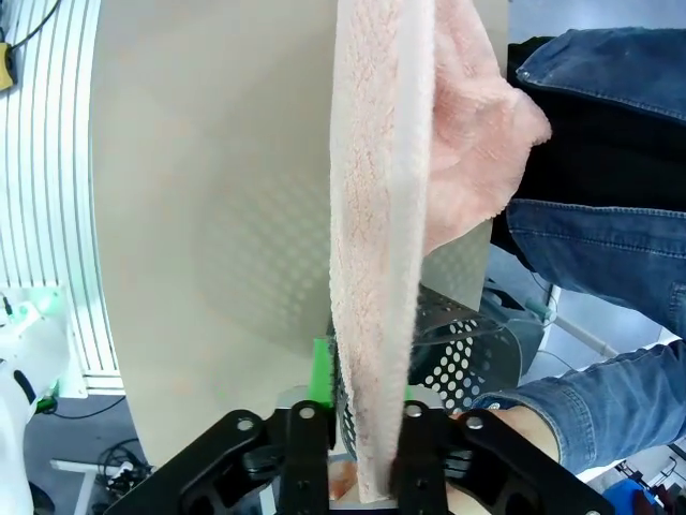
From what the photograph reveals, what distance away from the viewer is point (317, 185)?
510mm

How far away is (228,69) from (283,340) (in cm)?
38.8

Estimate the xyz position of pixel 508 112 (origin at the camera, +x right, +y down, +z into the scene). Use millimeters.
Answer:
(224, -207, 470)

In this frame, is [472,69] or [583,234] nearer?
[583,234]

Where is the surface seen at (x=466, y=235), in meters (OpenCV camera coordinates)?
(0.194, -0.045, 0.594)

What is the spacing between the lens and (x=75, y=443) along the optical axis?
57.58 inches

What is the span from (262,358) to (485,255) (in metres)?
0.394

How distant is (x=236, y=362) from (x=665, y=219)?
23.73 inches

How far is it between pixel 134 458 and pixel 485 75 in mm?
2017

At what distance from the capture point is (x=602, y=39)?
36.7 centimetres

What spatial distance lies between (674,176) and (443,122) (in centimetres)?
31.7

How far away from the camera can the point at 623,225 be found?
0.380 m

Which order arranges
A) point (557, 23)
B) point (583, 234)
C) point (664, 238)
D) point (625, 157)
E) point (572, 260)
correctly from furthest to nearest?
point (557, 23), point (572, 260), point (583, 234), point (625, 157), point (664, 238)

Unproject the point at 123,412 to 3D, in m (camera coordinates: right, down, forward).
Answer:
(-1.011, 0.680, 1.484)

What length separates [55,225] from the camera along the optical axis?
1.781 ft

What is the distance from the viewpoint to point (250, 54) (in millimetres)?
433

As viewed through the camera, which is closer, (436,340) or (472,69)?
(436,340)

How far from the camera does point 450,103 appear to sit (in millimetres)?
479

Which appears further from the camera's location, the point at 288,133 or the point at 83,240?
the point at 83,240

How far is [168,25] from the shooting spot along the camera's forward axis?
391 mm

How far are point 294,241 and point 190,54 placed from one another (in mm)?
289

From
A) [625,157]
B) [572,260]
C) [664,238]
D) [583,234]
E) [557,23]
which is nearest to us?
[664,238]

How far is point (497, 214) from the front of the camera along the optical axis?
0.581 metres
